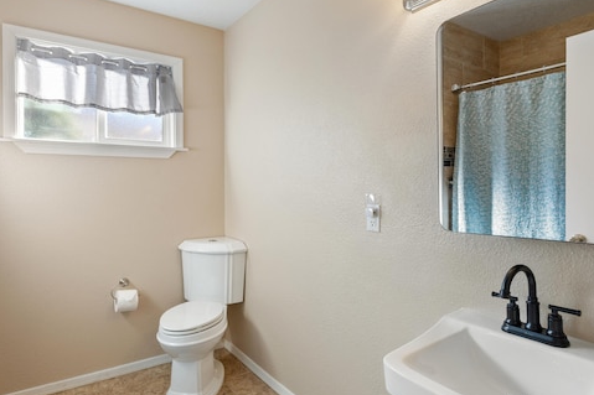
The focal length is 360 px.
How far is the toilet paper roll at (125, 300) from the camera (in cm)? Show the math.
Edges: (113, 300), (138, 300)
True size ≈ 16.5 cm
Apparent size = 138 − 113 = 25 px
Distance from the camera = focal length × true size / apparent size = 360 × 16.5 / 25 = 237.6 cm
